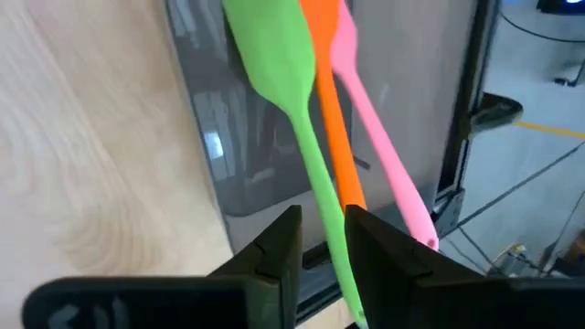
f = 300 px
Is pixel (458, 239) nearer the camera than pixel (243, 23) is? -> No.
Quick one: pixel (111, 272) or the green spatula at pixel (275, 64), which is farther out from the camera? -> Pixel (111, 272) is the more distant one.
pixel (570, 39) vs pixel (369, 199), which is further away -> Farther: pixel (570, 39)
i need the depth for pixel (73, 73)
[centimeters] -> 14.4 centimeters from the camera.
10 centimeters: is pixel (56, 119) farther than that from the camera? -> Yes.
